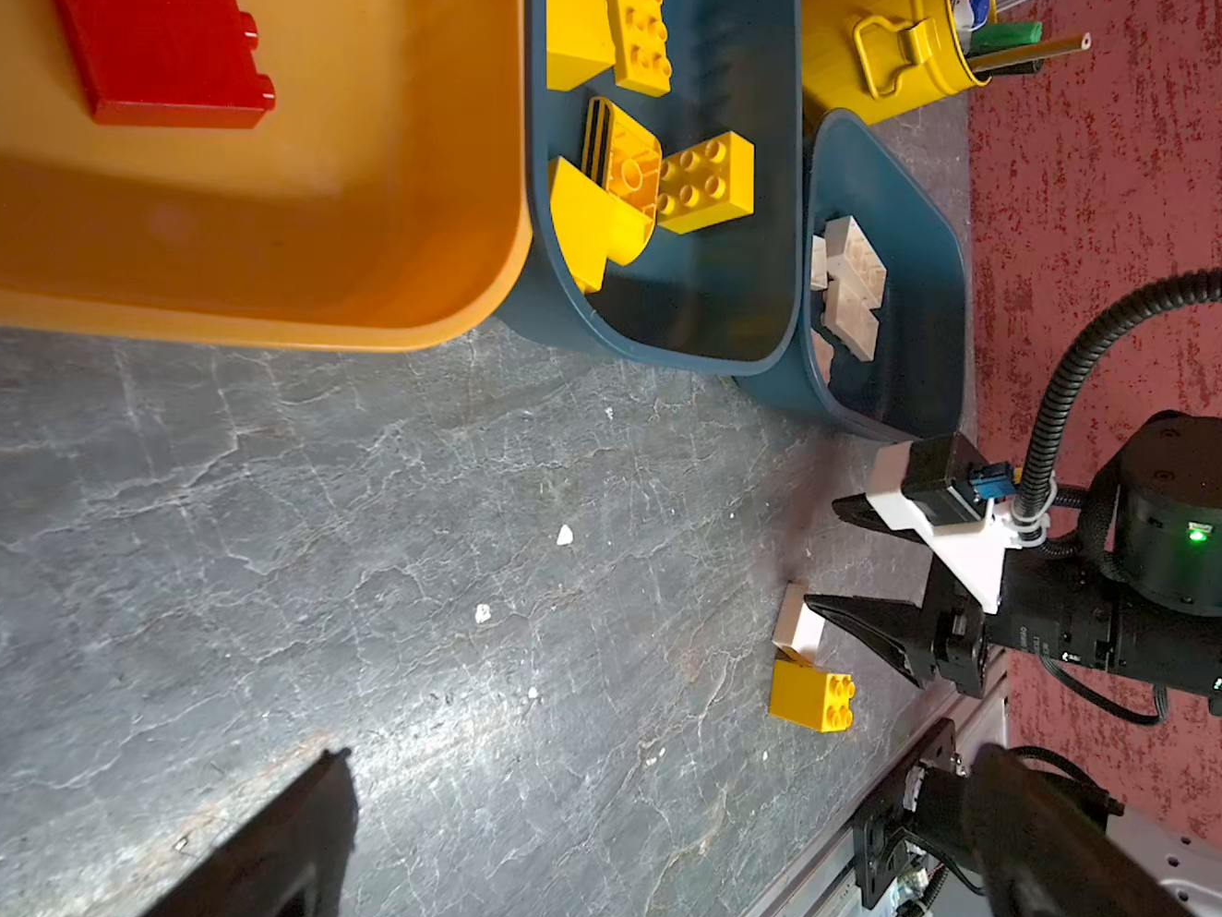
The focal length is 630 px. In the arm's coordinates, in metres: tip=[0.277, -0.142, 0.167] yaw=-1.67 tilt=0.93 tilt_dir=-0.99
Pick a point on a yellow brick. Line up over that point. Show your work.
Yellow brick: at (708, 175)
Going straight down, the gripper lands at: (300, 618)
Offset right in the picture ≈ 0.161 m
Offset up in the picture ≈ 0.178 m
Picture right, in the arm's axes = (cos(yaw), sin(yaw)) = (cos(-1.67), sin(-1.67)) = (-0.099, -0.995)
Picture up, in the arm's axes = (-sin(yaw), cos(yaw)) = (0.995, -0.099)
Move = offset right × picture right + offset up × picture up = 0.161 × (-0.099, -0.995) + 0.178 × (0.995, -0.099) = (0.161, -0.178) m
New position = tip + move = (0.277, -0.142) + (0.161, -0.178) = (0.438, -0.320) m
Length of the move = √(0.161² + (-0.178)²) = 0.240 m
Lined up already (within 0.02 m)? 0.240 ≥ 0.02, so no
